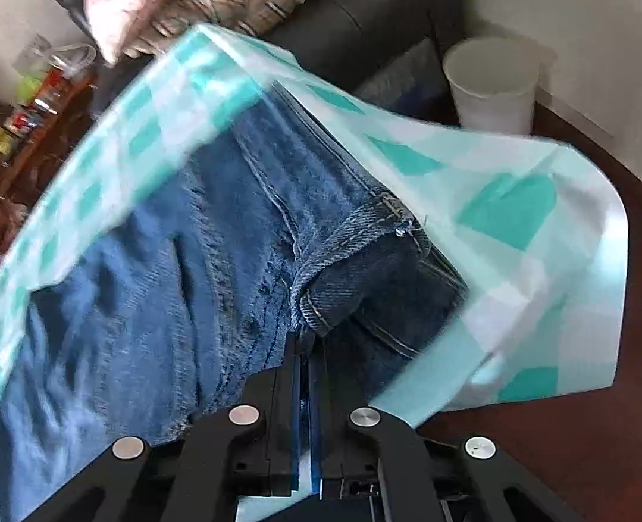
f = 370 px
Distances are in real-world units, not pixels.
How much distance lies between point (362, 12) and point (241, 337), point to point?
It comes to 70.5 centimeters.
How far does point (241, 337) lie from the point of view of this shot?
The camera is 19.4 centimeters from point (241, 337).
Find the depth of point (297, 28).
It's roughly 62.4 centimeters from the lens.
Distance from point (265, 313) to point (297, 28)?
It comes to 65.3 centimeters.
